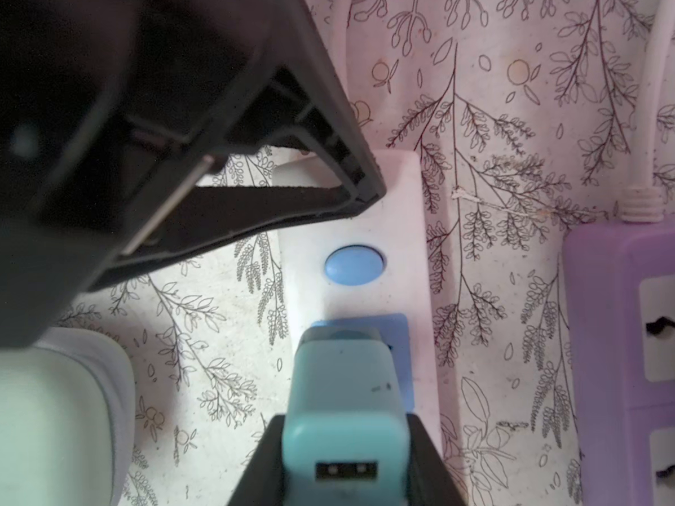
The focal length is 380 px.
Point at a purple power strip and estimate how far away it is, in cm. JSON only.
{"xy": [614, 254], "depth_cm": 12.7}
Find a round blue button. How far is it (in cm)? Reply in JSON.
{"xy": [354, 263], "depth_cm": 12.5}
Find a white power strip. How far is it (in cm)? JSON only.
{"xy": [388, 228], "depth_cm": 12.7}
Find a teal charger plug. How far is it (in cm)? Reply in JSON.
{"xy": [347, 425], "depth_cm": 7.4}
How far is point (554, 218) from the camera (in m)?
0.155
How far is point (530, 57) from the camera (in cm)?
15.0
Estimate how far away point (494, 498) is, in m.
0.165
